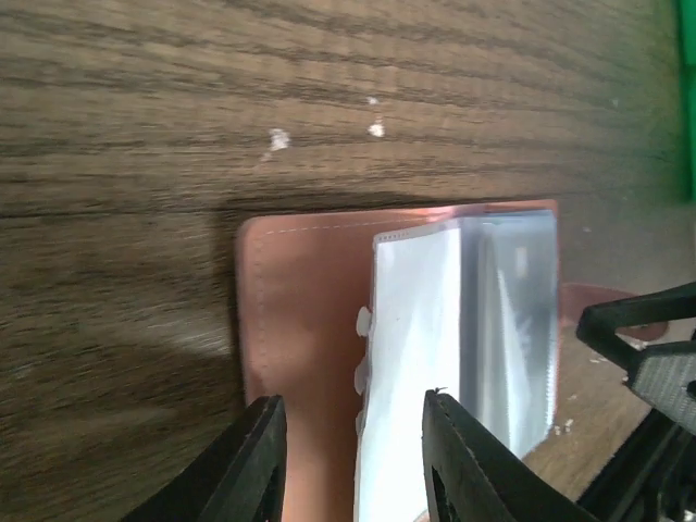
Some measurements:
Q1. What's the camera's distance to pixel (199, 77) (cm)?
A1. Maybe 8.8 cm.

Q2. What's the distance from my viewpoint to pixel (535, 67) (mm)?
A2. I'd estimate 178 mm.

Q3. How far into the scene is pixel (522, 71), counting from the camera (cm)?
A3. Around 17.1 cm.

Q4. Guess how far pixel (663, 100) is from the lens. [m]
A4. It's 0.298 m away.

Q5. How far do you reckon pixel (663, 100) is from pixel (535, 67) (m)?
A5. It's about 0.190 m.

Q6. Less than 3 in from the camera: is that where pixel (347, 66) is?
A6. no

